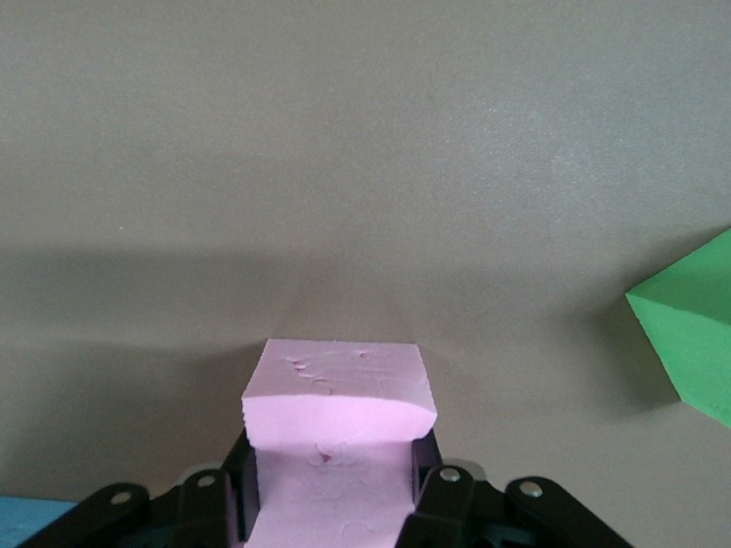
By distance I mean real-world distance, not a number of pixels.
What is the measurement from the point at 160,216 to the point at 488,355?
14.9 centimetres

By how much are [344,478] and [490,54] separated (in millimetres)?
164

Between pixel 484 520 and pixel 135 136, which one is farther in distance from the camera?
pixel 135 136

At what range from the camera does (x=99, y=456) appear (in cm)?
19.4

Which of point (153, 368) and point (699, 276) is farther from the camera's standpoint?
point (153, 368)

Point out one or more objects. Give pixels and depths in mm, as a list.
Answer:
- pink block [338,401]: 128 mm

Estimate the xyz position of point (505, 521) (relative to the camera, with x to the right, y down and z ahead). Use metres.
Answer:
(0.032, 0.058, 0.104)

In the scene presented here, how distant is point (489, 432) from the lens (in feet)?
0.646

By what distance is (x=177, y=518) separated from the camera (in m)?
0.097

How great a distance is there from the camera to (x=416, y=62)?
6.82 inches

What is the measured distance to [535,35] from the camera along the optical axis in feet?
0.572

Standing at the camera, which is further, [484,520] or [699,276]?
[699,276]

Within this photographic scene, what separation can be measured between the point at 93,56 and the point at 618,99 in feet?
0.691

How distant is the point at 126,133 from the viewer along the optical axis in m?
0.175

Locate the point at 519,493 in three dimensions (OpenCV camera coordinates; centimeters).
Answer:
(3.6, 5.2, 10.6)

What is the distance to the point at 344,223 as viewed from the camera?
18.0 centimetres

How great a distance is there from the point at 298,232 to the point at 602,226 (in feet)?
0.418

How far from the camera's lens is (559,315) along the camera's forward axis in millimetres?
190
